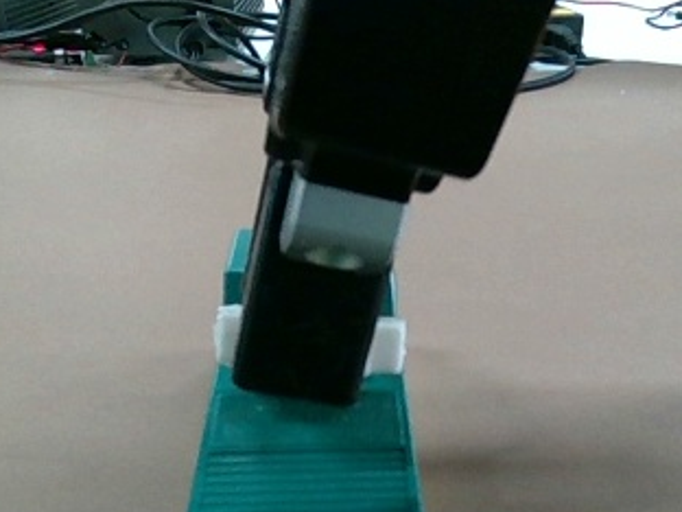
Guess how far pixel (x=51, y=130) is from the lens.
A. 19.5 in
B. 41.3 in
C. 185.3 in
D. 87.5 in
A
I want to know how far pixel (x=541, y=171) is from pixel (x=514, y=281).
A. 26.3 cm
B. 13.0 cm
B
